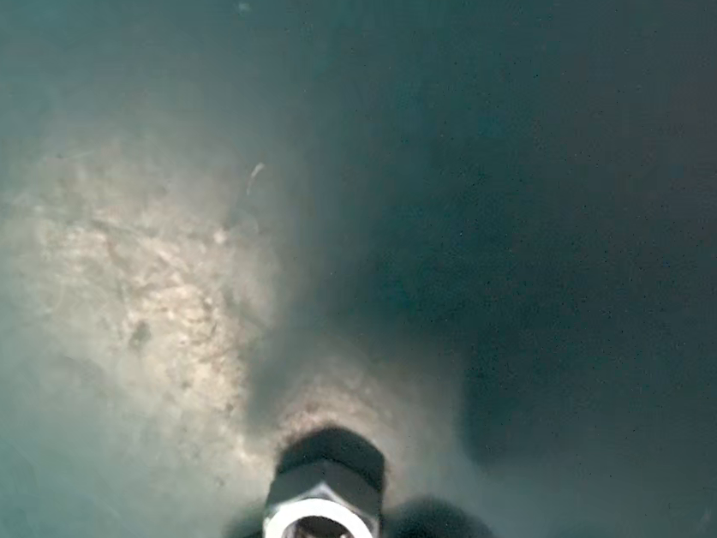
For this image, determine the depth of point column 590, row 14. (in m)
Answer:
About 0.087 m
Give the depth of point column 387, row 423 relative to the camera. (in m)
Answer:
About 0.107 m
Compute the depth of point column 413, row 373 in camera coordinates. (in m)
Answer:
About 0.104 m
